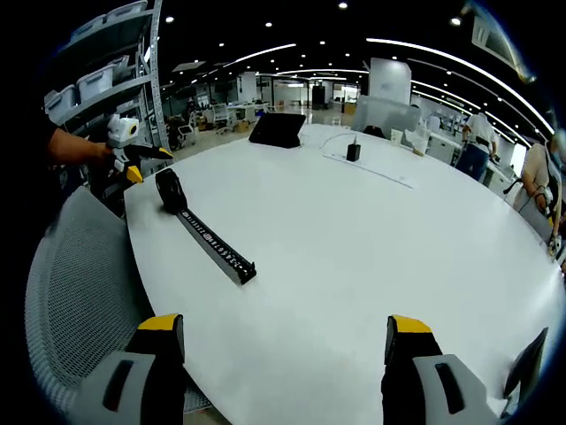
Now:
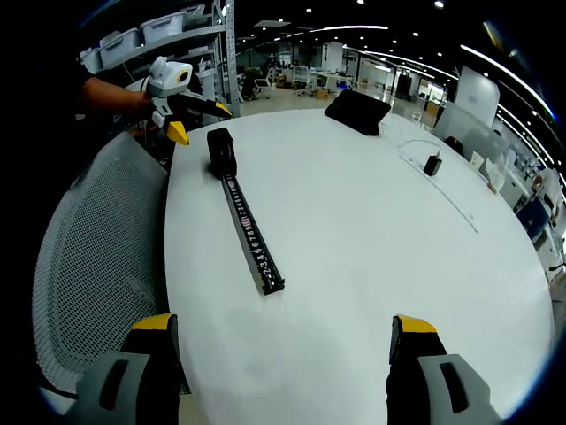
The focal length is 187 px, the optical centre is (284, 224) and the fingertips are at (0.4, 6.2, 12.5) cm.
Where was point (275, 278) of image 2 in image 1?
[246, 266]
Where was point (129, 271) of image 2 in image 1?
[112, 303]
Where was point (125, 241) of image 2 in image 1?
[102, 278]
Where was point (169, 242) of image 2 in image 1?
[141, 267]
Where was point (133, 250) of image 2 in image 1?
[110, 286]
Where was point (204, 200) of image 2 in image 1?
[166, 232]
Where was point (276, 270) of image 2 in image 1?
[245, 260]
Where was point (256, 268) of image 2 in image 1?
[228, 265]
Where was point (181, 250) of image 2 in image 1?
[156, 274]
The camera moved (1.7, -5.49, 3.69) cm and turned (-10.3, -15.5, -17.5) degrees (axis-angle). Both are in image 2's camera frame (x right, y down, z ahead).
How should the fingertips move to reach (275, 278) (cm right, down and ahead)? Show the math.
Same point in image 1: (246, 266)
Lens distortion: small
With the camera's turn undone = (246, 266) rotated by (10.3, 15.5, 17.5) degrees = (291, 226)
Parallax in y = 226 − 278 = -52 px
Pixels from centre = 226 − 224 = 2 px
Depth = (focal length × move down − pixels from centre × move ahead) / parallax = (187 × (-5.49) − 2 × 3.69) / (-52) = (-1026.63 − 7.38) / (-52) = -1034.01 / (-52) = 19.9 cm
Right of the camera ≈ -1.0 cm
Down from the camera ≈ 6.0 cm
From the fingertips = (right, down, depth) − fingertips = (-1.0, 6.0, 19.9) − (0.4, 6.2, 12.5) = (-1.4, -0.2, 7.4) cm
Between the fingers? no
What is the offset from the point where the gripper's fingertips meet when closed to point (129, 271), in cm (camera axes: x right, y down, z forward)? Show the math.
Same point in image 1: (112, 303)
Lens distortion: too large to triangulate
Estimated depth ≈ 18.1 cm
Right of the camera ≈ -20.8 cm
Down from the camera ≈ 6.3 cm
From the fingertips = (right, down, depth) − fingertips = (-20.8, 6.3, 18.1) − (0.4, 6.2, 12.5) = (-21.2, 0.1, 5.6) cm
Between the fingers? no
